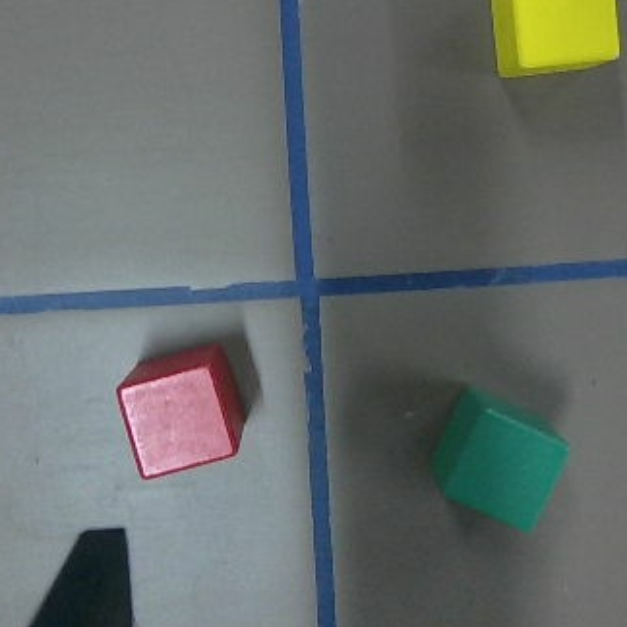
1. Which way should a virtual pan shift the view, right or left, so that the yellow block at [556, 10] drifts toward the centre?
right
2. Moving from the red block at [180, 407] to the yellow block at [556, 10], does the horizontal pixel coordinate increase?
yes
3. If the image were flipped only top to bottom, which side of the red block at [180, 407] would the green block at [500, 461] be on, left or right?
right
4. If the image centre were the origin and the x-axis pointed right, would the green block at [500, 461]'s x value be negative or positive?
positive
